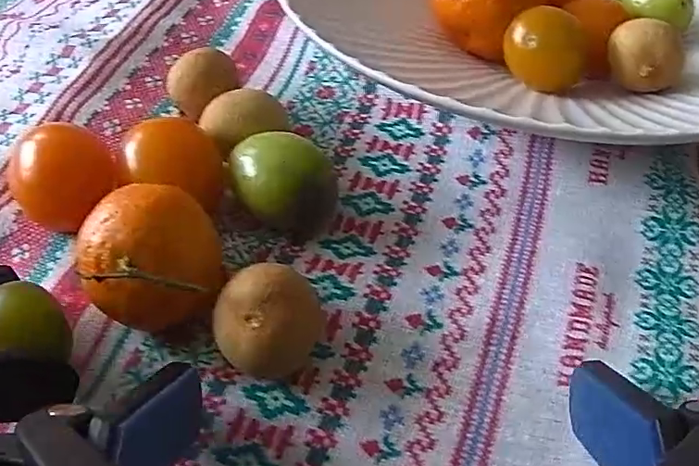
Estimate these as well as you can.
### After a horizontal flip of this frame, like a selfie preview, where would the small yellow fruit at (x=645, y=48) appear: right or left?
Left.

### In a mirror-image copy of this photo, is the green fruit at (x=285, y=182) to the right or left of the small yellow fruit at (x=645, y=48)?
Right.

